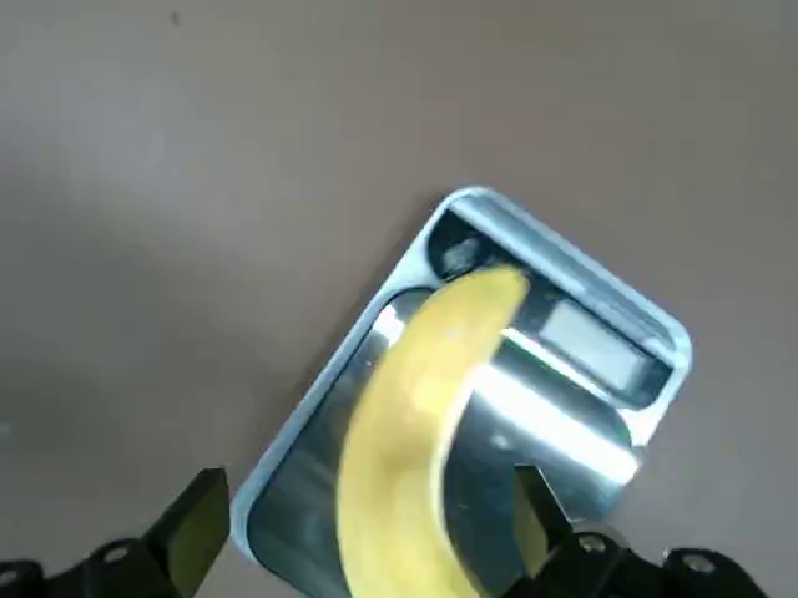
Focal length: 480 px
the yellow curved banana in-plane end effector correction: 0.7 centimeters to the right / 3.9 centimeters down
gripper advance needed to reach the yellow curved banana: 1.4 centimeters
